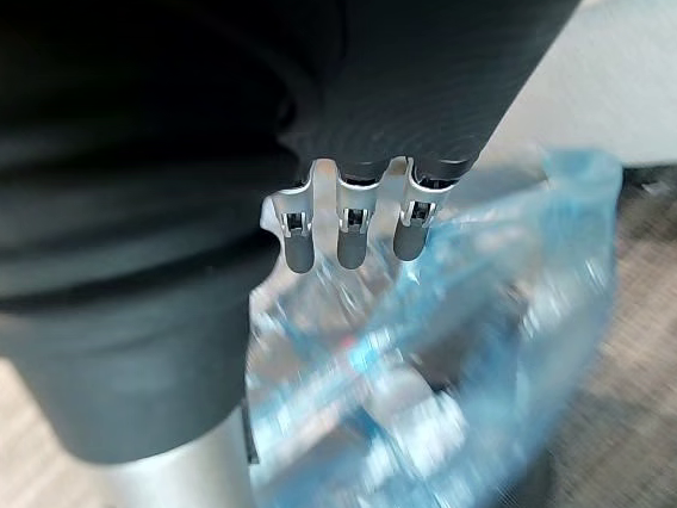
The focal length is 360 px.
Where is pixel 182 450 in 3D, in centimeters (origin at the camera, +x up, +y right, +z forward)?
(-4.2, -3.3, 7.3)

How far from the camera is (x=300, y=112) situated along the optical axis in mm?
57

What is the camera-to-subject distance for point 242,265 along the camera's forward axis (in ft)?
0.206

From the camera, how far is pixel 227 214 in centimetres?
5.8

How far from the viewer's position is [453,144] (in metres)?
0.068

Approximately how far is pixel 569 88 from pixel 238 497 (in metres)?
0.301

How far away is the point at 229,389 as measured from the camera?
2.98 inches

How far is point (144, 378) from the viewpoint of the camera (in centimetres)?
6.1

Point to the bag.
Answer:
(478,360)

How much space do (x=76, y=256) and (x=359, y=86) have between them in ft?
0.148

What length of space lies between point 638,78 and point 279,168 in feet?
0.893

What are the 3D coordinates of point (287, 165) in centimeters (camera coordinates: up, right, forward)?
(1.5, -0.9, 6.3)

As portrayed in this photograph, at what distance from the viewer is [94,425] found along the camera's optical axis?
0.201 ft

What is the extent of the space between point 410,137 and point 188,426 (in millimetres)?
71

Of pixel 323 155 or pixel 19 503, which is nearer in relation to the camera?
pixel 323 155

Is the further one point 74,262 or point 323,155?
point 323,155

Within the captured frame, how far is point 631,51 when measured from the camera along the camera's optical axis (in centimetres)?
21.9

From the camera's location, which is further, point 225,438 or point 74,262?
point 225,438
